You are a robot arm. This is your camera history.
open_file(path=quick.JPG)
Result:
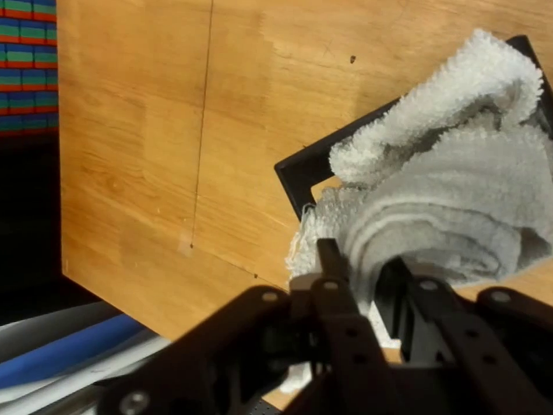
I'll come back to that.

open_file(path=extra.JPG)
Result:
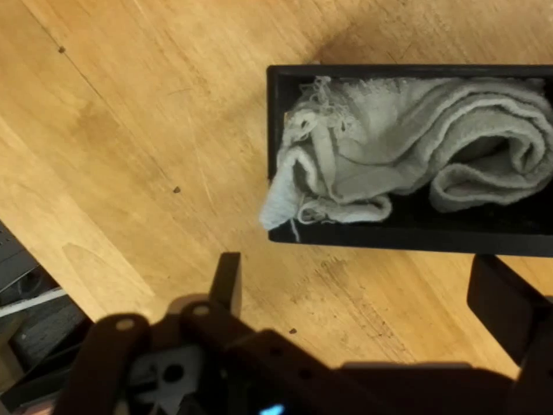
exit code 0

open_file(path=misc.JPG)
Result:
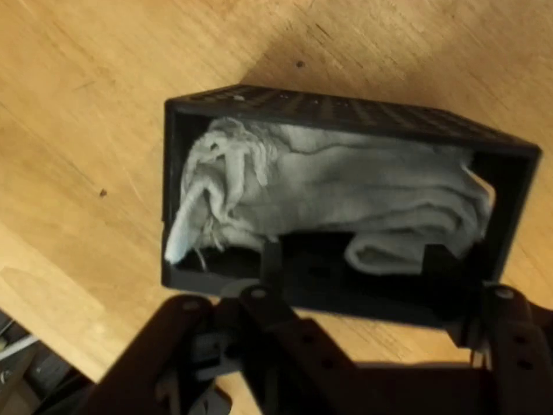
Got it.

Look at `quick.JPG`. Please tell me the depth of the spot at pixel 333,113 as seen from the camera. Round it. That's 14 inches.
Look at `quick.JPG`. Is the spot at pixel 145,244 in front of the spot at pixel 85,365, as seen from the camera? Yes.
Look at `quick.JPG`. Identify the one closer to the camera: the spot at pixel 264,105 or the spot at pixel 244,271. Closer: the spot at pixel 264,105
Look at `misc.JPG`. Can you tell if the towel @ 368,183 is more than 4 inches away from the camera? Yes.
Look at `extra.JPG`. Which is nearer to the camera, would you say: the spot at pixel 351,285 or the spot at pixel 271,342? The spot at pixel 271,342 is closest.
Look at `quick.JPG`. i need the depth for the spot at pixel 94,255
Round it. The spot at pixel 94,255 sits about 23 inches away.
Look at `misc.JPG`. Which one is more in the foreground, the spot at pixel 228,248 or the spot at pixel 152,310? That would be the spot at pixel 228,248.
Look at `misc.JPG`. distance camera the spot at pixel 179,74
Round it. Somewhere near 11 inches.
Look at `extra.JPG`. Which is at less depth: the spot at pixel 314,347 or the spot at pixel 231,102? The spot at pixel 231,102.
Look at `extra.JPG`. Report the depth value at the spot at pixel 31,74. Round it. 13 inches, roughly.
